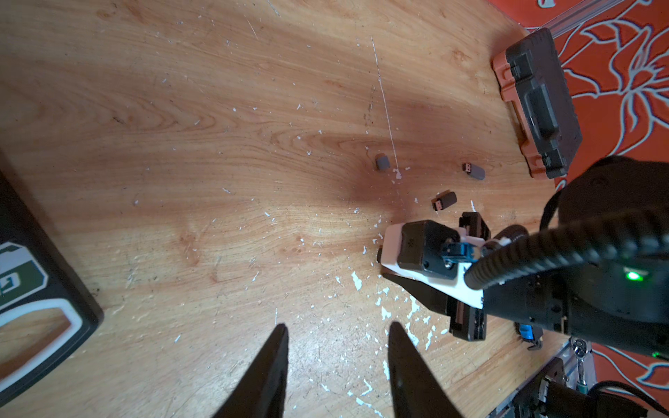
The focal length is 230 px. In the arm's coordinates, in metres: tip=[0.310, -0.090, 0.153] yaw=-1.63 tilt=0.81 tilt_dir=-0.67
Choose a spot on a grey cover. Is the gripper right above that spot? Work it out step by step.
Grey cover: at (382, 161)
Spot straight below the gripper: (260, 286)
Offset right in the image ~ 0.142 m
Offset up in the image ~ 0.131 m
Image right, in the arm's axes = (cos(yaw), sin(yaw)) = (cos(-1.63), sin(-1.63)) = (-0.059, -0.998)
Image up, in the arm's axes = (-sin(yaw), cos(yaw)) = (0.998, -0.059)
Move = offset right * image right + offset up * image up = 0.142 * (-0.059, -0.998) + 0.131 * (0.998, -0.059) = (0.122, -0.149) m
Target = tip + move = (0.310, -0.090) + (0.122, -0.149) = (0.432, -0.239) m
Length of the move = sqrt(0.122**2 + (-0.149)**2) = 0.193 m
Lined up (within 0.02 m)? 0.193 >= 0.02, so no
